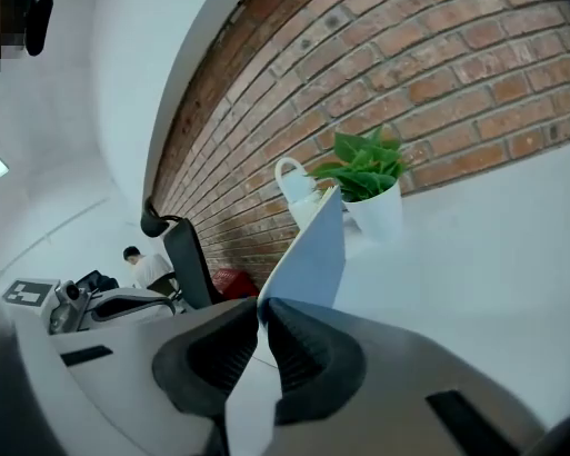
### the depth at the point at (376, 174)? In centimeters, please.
About 22.7 centimeters from the camera.

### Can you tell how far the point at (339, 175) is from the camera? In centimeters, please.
Depth: 30.4 centimeters.

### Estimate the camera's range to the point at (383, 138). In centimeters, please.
Estimated at 34.6 centimeters.

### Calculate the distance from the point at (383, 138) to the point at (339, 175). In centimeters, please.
roughly 18.0 centimeters

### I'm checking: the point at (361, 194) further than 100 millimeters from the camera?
Yes.

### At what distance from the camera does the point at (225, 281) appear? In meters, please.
Estimated at 1.063 meters.

